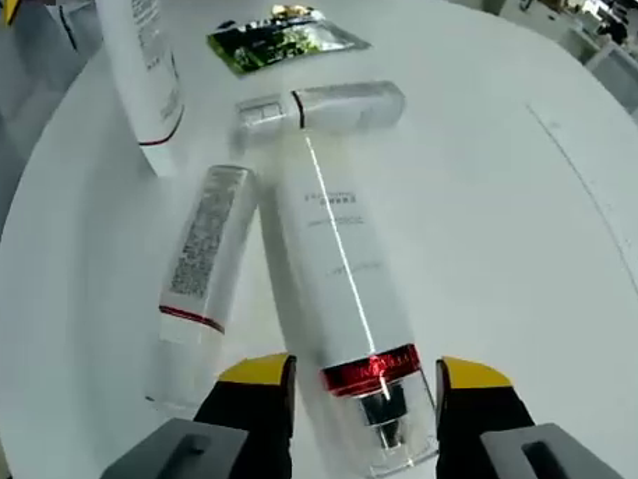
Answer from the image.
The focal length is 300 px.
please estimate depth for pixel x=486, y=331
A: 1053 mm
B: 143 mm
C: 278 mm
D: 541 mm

B

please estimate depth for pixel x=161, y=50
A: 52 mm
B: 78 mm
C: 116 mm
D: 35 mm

C

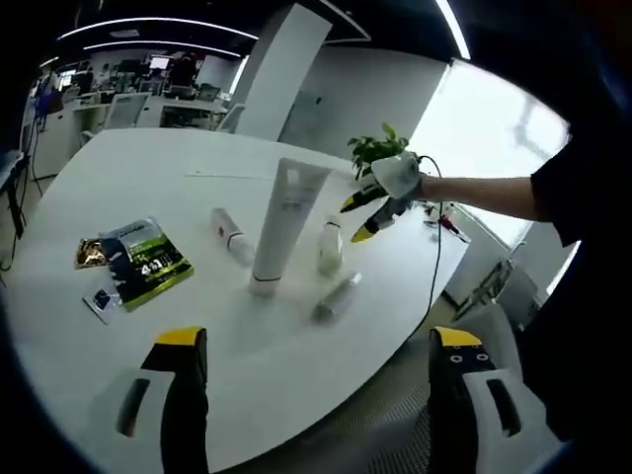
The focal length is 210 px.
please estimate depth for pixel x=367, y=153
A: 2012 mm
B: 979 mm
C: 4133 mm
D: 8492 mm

B

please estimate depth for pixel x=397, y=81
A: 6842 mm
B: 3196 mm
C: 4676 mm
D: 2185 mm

D

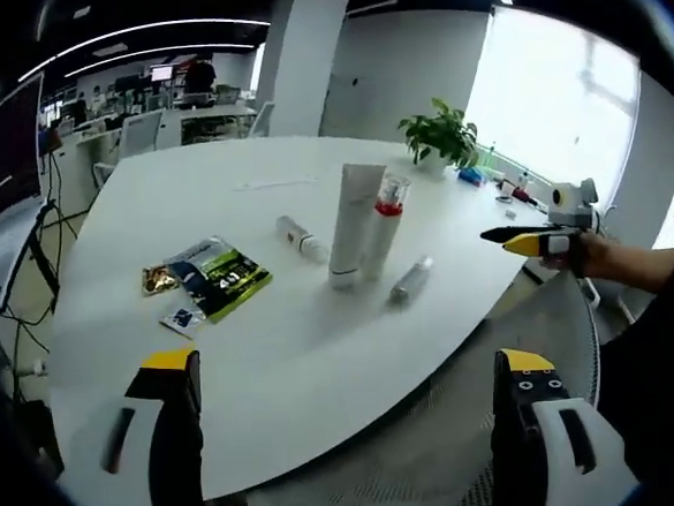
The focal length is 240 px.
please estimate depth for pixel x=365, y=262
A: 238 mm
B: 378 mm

B

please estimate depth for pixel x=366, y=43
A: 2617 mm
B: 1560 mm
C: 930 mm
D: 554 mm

A

